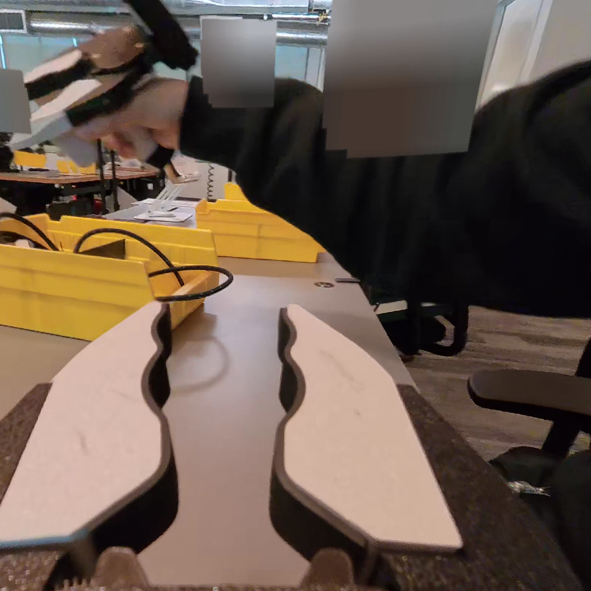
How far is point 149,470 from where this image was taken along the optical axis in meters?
0.065

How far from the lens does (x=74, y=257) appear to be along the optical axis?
1.254ft

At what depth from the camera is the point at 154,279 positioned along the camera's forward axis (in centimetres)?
59.3

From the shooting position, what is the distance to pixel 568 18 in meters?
3.700

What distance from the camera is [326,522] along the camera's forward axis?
0.209 feet

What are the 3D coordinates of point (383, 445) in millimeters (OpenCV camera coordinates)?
(16, 29, 78)

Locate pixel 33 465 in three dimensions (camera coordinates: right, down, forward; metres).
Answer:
(-0.047, 0.030, 0.062)

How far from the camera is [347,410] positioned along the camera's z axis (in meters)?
0.086

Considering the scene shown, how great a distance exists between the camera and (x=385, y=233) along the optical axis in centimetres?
42.5

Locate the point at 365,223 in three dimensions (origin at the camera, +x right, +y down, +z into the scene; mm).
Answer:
(62, -66, 432)

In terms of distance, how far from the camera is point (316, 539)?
6.7cm

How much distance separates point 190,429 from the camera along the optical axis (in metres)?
0.304
